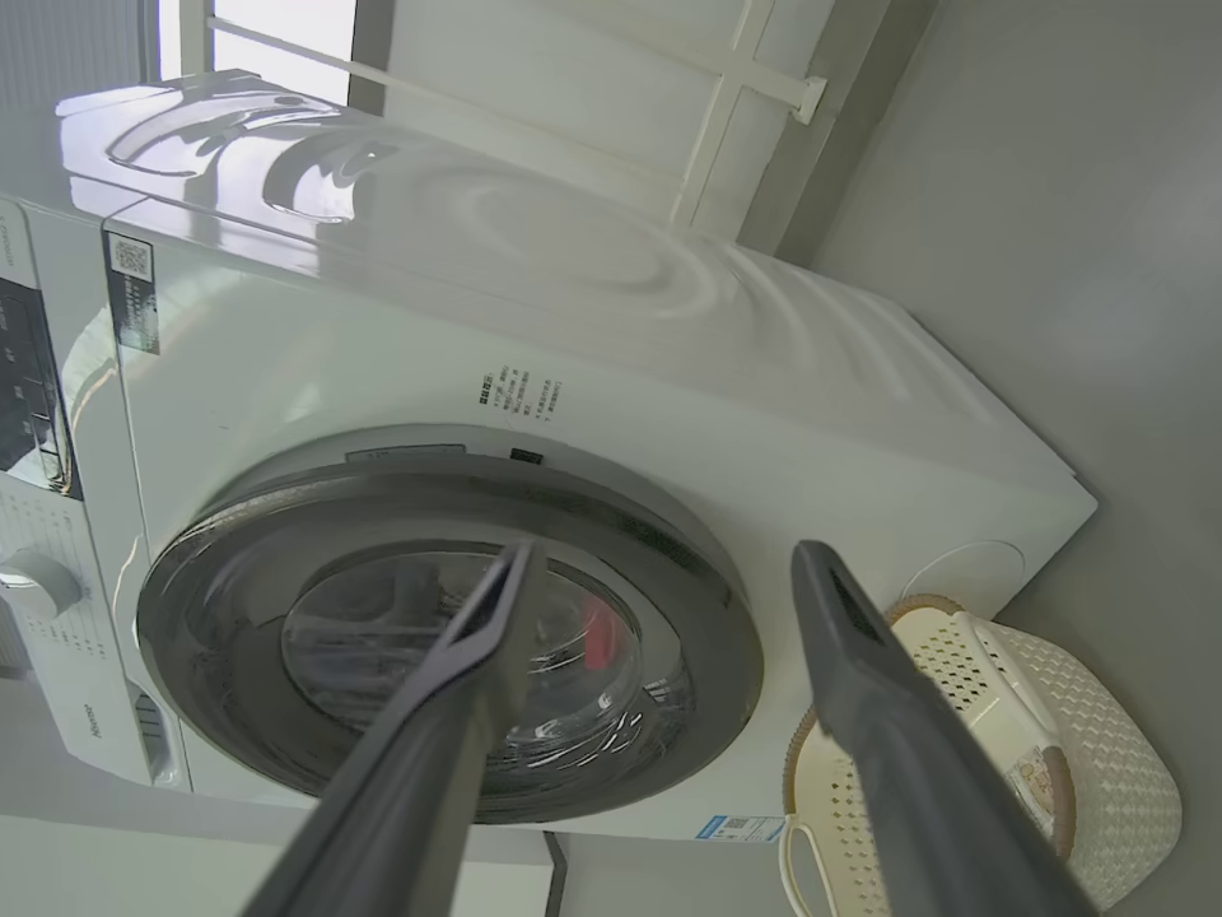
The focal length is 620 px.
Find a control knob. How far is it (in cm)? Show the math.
Position in the image: (40, 586)
Edge pixels: (5, 559), (68, 609)
Size in the image = √((68 - 5)² + (609 - 559)²) = 80 px
Physical size ≈ 5.7 cm
Depth = focal length · physical size / size in the image = 620 · 5.7 / 80 = 44.2 cm
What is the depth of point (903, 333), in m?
0.652
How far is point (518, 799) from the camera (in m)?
0.606
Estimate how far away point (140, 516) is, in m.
0.411
